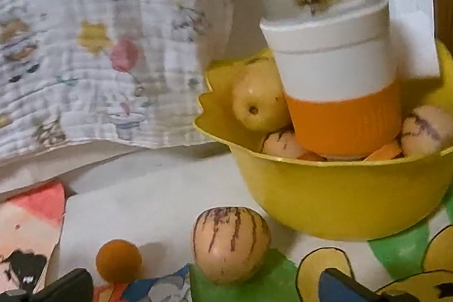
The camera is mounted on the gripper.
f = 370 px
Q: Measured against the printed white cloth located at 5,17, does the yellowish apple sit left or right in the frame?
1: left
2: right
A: 2
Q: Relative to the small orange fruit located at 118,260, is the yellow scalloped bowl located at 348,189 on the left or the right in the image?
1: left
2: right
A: 2
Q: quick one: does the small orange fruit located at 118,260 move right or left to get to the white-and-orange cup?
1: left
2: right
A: 2
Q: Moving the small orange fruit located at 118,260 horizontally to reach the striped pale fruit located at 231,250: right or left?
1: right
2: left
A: 1
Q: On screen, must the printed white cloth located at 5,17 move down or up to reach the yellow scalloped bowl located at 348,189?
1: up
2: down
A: 2
